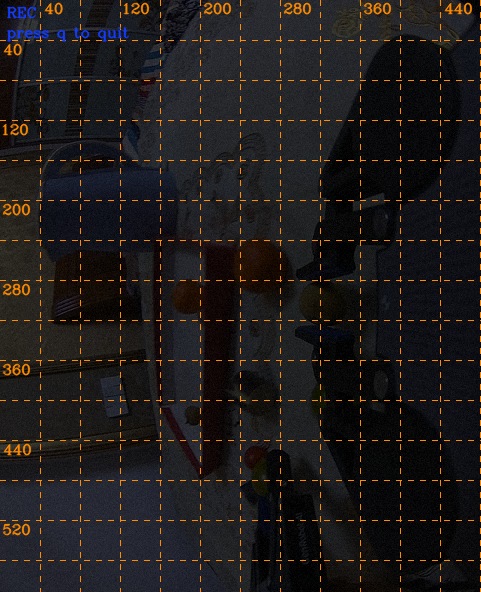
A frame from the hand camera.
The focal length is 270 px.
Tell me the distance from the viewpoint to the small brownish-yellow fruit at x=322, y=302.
123 millimeters
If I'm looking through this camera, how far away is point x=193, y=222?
369 millimeters
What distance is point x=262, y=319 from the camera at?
252 millimeters
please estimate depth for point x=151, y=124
561 millimeters
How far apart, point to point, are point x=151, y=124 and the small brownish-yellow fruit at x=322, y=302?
673 millimeters
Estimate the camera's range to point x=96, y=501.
780 millimeters
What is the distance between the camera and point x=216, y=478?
388 millimeters
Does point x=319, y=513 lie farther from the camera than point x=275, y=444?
no
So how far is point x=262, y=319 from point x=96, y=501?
1091 millimeters
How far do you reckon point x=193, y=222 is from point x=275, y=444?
297 millimeters
